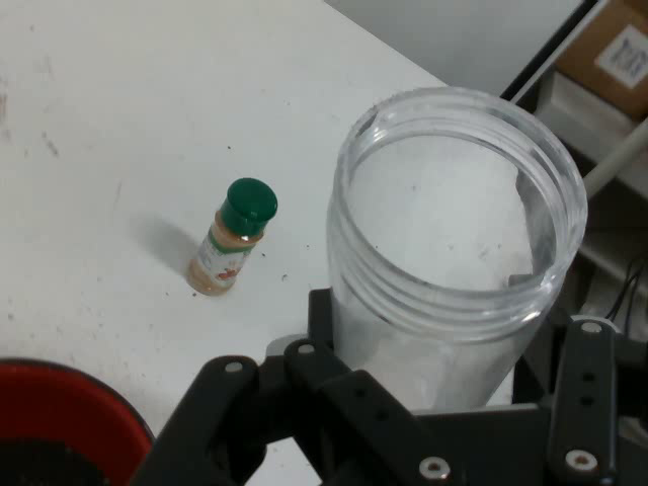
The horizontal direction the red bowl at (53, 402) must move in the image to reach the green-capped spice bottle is right.
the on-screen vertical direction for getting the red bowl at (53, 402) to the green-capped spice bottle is up
